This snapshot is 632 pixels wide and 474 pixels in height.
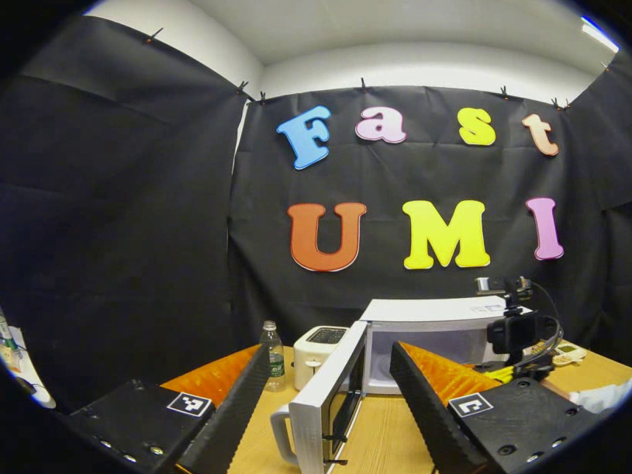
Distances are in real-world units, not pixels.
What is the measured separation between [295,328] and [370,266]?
412 millimetres

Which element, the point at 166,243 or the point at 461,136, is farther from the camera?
the point at 461,136

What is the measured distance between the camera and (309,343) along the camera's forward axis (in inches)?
20.81

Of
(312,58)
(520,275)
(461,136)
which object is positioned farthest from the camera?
(312,58)

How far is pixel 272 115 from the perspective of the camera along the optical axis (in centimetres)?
115.7

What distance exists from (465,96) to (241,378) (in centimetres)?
144.8

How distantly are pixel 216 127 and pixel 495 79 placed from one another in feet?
5.253

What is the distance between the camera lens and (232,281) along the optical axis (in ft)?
3.224

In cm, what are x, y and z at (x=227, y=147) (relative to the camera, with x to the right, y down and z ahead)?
(-41.7, -46.8, 103.0)

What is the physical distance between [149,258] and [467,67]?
2000 millimetres

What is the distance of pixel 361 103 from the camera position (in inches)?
42.24

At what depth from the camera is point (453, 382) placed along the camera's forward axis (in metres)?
0.084

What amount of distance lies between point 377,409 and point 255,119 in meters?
1.423

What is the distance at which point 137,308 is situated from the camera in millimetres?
655

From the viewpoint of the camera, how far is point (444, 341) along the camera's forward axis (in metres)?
0.439

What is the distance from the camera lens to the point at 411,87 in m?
0.998

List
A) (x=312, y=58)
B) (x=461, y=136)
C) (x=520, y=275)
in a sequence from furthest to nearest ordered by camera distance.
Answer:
1. (x=312, y=58)
2. (x=461, y=136)
3. (x=520, y=275)

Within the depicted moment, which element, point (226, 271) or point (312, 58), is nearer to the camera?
point (226, 271)

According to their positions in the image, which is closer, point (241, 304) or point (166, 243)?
point (166, 243)

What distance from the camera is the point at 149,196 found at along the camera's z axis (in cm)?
73.2

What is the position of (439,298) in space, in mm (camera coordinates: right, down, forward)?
(456, 263, 818)

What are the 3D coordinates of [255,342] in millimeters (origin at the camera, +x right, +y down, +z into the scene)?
(-266, 509, 954)

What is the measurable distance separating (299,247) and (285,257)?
0.071 m
